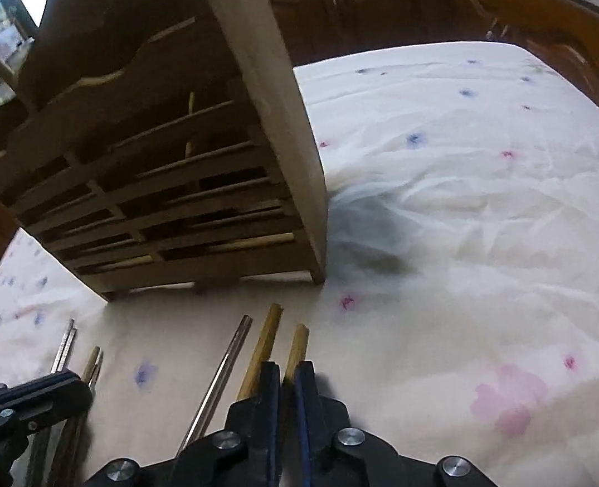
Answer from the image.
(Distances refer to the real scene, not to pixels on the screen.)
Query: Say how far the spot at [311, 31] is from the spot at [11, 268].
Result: Around 103.5 cm.
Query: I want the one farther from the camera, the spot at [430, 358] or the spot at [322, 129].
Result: The spot at [322, 129].
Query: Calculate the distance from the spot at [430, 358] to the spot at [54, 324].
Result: Around 23.5 cm.
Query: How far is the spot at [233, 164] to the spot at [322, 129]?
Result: Around 13.4 cm.
